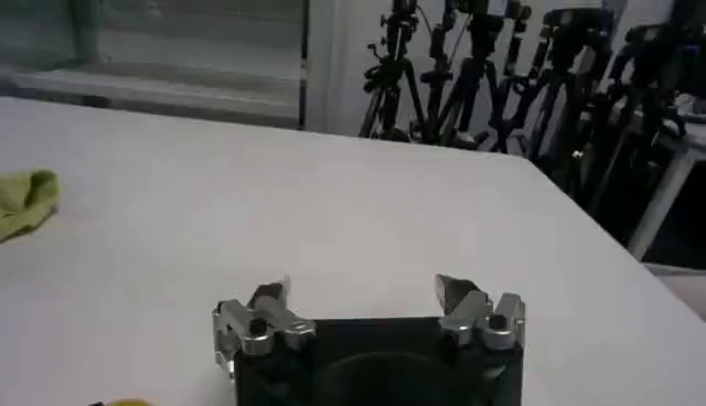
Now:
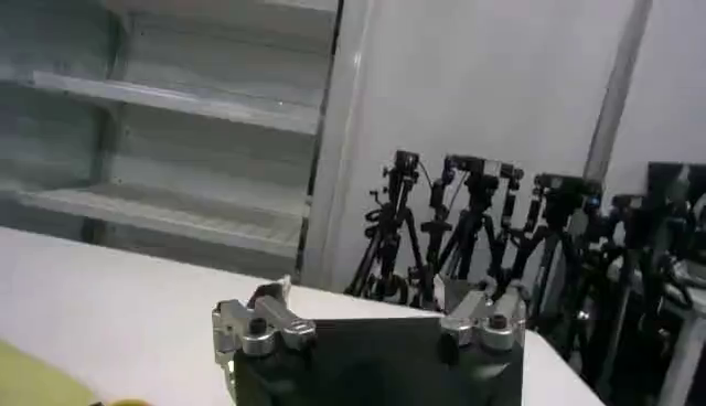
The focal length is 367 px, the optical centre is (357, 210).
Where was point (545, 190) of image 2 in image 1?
[554, 29]
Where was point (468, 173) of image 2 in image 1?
[471, 16]
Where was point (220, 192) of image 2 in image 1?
[213, 61]
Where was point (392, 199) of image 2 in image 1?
[390, 50]
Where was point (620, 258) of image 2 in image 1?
[624, 98]
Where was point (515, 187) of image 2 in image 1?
[522, 28]
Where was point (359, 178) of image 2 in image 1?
[355, 30]
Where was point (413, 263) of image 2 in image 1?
[414, 117]
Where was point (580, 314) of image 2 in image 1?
[575, 153]
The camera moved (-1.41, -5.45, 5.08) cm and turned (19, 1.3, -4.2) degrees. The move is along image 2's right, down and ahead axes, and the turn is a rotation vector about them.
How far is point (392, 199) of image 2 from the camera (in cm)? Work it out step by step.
In image 1: (390, 50)
Lens distortion: small
With the camera's turn undone = (390, 50) rotated by (-19, -1.3, 4.2) degrees = (386, 183)
Disparity in y = 183 - 199 = -16 px
Pixels from centre = 183 - 210 = -27 px
Depth = (focal length * move down - pixels from centre * move ahead) / disparity = (367 * (-5.45) - (-27) * 5.08) / (-16) = (-2000.15 - (-137.16)) / (-16) = -1862.99 / (-16) = 116.4 cm
